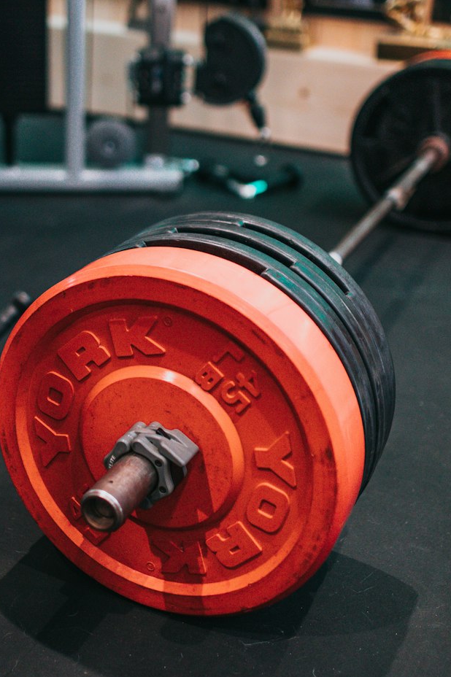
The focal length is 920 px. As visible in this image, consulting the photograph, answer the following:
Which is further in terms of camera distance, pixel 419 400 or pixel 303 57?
pixel 303 57

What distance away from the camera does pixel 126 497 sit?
1.36m

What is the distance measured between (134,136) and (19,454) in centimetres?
273

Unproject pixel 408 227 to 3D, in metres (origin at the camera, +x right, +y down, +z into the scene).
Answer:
(0.73, -0.45, 3.66)

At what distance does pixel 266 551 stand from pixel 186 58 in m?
2.63

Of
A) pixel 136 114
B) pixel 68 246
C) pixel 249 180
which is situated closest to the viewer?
pixel 68 246

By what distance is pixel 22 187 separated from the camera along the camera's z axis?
3.81 metres

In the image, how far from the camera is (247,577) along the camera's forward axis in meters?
1.52

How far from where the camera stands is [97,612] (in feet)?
5.41

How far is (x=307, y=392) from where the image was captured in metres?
1.36

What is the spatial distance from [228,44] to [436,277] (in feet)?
4.46

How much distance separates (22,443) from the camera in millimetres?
1621

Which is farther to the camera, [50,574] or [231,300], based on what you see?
[50,574]

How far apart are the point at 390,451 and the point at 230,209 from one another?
1753mm

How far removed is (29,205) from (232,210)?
33.1 inches

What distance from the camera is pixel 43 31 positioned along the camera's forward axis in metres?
3.59

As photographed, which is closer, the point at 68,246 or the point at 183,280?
the point at 183,280

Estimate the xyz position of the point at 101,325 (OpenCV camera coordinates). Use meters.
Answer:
(-0.20, -0.02, 1.50)

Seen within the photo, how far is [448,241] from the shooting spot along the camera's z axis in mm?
3611

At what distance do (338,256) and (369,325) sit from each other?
0.76 metres

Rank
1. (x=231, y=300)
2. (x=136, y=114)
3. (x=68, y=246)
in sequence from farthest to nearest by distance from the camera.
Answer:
(x=136, y=114) → (x=68, y=246) → (x=231, y=300)

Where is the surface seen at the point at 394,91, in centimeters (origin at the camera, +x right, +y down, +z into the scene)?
(65, -94, 347)

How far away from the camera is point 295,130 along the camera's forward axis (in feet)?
15.4
